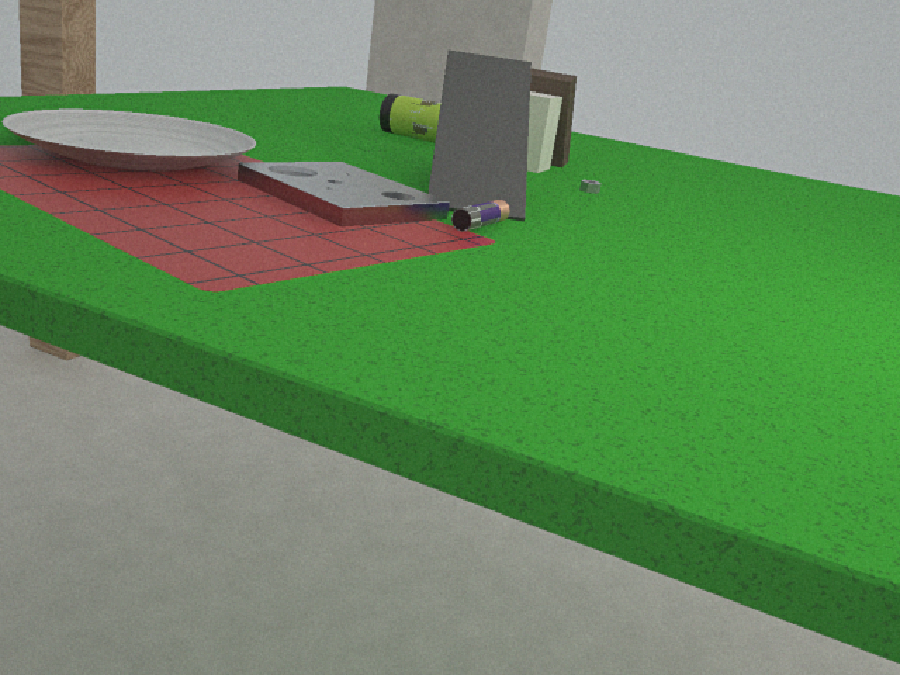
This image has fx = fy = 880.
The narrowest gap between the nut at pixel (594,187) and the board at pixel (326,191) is 25 cm.
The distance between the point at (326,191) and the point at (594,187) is 35 cm.
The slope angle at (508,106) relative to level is 31 degrees.
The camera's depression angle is 21 degrees.
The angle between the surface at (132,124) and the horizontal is 27 degrees.
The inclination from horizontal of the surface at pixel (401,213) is 90 degrees.
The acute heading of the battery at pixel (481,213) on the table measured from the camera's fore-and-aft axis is 28 degrees.
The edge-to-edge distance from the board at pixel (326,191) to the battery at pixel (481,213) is 2 cm.
